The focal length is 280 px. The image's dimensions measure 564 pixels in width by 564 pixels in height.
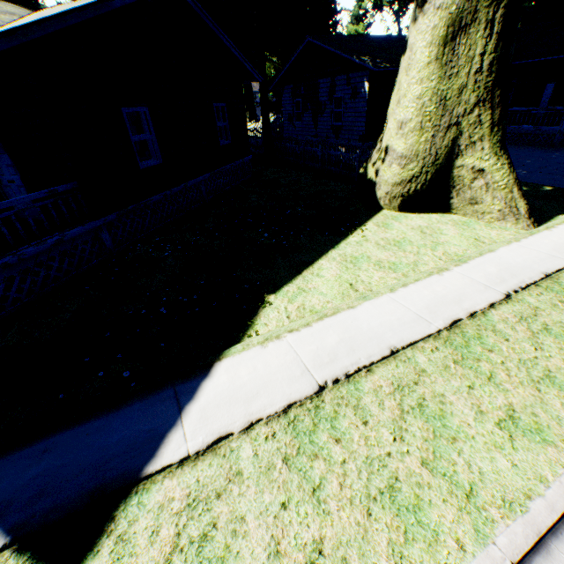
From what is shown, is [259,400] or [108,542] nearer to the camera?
[108,542]

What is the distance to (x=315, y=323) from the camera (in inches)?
191

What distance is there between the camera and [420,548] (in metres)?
2.36

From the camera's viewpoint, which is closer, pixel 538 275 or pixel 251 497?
pixel 251 497

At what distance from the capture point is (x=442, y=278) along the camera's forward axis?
18.9 feet

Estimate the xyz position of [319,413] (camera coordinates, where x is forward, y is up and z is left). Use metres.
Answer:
(3.44, -1.61, -0.46)

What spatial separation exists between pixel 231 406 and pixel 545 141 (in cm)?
2594

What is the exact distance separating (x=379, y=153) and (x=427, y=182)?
217cm

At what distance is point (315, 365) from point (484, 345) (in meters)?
2.52

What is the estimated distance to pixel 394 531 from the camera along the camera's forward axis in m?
2.46

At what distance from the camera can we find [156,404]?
12.2 ft

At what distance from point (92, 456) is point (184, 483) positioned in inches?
47.2

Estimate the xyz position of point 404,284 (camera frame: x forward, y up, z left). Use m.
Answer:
(5.65, -0.04, -2.44)

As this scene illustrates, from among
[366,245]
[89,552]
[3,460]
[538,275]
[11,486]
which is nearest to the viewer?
[89,552]

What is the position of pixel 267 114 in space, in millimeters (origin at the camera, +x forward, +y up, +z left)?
(17703, 10539, 913)

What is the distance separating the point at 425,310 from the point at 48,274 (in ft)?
29.4

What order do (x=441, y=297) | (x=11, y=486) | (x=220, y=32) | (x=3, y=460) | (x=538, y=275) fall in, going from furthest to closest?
(x=220, y=32) → (x=538, y=275) → (x=441, y=297) → (x=3, y=460) → (x=11, y=486)

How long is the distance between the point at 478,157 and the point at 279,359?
26.5 feet

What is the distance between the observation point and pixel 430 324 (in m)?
4.63

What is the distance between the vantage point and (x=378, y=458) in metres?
2.97

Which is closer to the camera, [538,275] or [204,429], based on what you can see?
[204,429]

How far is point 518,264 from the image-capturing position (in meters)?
5.97

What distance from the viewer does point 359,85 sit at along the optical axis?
15.4 m
